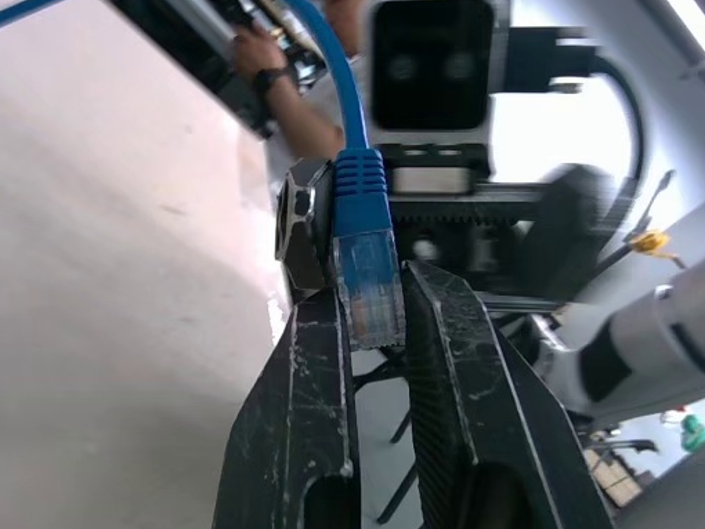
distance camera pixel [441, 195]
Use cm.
16.9

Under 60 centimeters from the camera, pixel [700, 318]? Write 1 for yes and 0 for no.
1

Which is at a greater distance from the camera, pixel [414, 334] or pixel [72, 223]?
pixel [72, 223]

